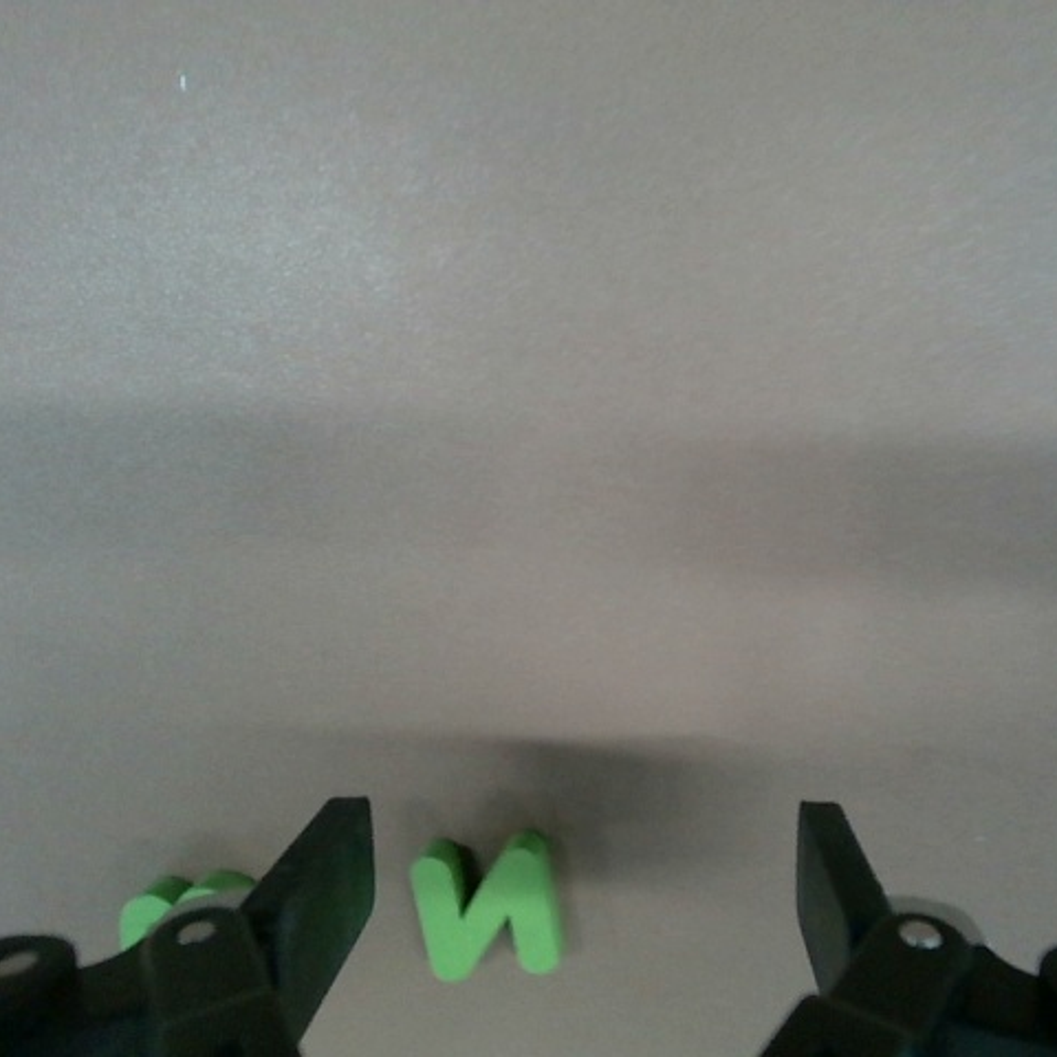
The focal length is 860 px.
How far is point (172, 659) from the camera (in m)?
0.191
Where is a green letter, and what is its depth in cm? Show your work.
Pixel: (514, 897)
Edge pixels: (419, 913), (557, 899)
Apparent span = √((557 - 419)² + (913 - 899)²) = 139 px
Physical span ≈ 3.1 cm
Depth = focal length × physical span / apparent span = 860 × 3.1 / 139 = 19.2 cm
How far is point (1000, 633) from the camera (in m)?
0.180
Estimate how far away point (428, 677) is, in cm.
18.9
